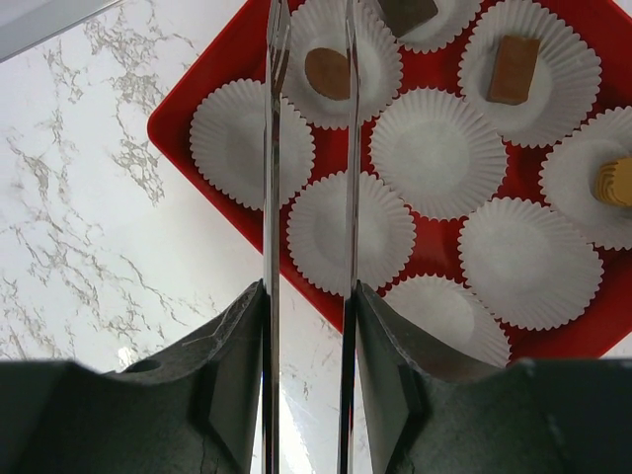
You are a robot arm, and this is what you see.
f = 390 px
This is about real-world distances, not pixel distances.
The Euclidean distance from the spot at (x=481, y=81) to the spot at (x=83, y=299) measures 12.1 inches.
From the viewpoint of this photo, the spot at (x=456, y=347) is 9.4 inches away.
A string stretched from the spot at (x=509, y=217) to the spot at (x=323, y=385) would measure 6.4 inches.
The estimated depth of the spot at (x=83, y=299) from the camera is 11.3 inches.
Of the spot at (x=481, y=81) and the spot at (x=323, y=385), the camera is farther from the spot at (x=323, y=385).
